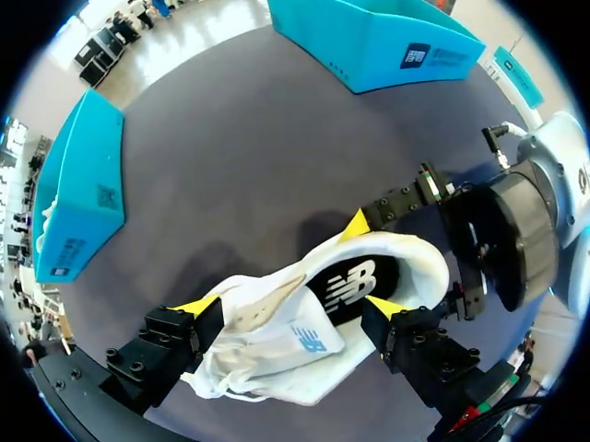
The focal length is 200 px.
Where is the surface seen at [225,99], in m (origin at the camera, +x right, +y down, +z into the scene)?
(-0.105, -0.195, 0.243)

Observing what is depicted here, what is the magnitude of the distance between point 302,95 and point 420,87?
0.730 ft

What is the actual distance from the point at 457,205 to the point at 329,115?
19.2cm

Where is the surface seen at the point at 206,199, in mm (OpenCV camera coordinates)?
(-107, -33, 224)

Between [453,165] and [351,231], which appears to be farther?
[453,165]

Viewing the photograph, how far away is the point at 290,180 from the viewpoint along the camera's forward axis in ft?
0.72

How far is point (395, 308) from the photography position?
8.4cm

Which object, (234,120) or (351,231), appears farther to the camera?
(234,120)

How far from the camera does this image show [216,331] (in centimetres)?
9.2

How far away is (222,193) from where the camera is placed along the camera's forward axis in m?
0.22

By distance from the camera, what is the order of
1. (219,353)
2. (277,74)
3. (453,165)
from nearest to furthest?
(219,353) < (453,165) < (277,74)

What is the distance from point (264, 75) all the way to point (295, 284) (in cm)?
31.0

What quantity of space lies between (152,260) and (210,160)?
16.2 centimetres

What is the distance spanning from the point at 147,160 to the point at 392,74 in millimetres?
406

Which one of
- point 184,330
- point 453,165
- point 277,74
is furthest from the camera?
point 277,74

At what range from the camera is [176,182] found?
231mm

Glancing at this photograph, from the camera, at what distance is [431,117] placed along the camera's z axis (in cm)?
21.6

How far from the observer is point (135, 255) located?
0.22 m

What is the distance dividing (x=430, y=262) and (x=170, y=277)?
27.7cm

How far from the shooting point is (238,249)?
0.700 ft

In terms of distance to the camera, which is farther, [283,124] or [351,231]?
[283,124]

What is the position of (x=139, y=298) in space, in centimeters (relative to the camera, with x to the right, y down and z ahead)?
(-23.8, 11.3, 21.6)

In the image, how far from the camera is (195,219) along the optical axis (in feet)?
0.73
